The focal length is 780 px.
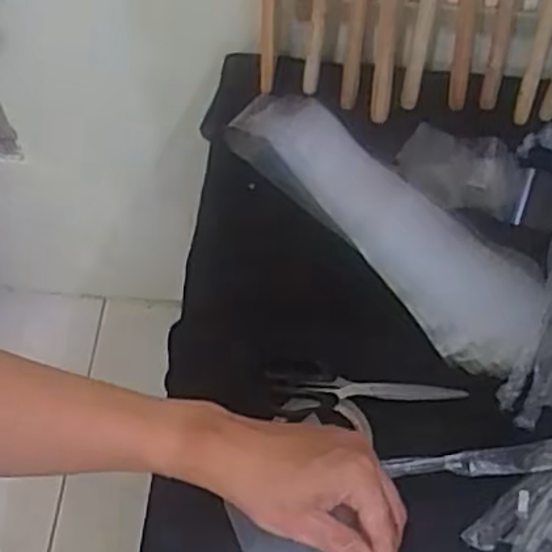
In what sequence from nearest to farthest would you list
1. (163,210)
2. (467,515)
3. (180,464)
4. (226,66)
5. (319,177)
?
(180,464) < (467,515) < (319,177) < (226,66) < (163,210)

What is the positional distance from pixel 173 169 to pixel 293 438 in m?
0.788

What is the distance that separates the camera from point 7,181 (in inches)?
49.27

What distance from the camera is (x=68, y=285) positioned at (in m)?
1.489

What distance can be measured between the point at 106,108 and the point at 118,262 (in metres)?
0.401

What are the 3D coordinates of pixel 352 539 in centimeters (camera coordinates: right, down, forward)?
(4.7, 16.0, 46.4)

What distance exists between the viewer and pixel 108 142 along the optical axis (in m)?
1.155

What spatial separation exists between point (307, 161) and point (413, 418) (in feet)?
1.000

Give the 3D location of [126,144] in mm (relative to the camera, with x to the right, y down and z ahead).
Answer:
(-217, -191, 1153)

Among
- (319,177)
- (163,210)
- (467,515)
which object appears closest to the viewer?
(467,515)

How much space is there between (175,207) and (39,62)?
33.7cm

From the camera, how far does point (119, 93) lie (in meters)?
1.066

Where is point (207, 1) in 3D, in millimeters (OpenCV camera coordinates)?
(-76, -310, 894)

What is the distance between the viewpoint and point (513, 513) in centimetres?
67.7

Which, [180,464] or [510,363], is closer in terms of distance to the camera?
[180,464]

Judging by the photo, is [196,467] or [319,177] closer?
[196,467]

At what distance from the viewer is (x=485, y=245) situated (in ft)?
2.655

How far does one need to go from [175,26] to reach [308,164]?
248mm

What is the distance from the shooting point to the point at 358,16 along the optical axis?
35.45 inches

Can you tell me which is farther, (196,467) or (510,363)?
(510,363)

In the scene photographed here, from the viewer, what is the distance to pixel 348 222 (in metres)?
0.835

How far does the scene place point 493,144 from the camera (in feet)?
2.836

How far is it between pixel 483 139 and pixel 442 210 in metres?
0.100
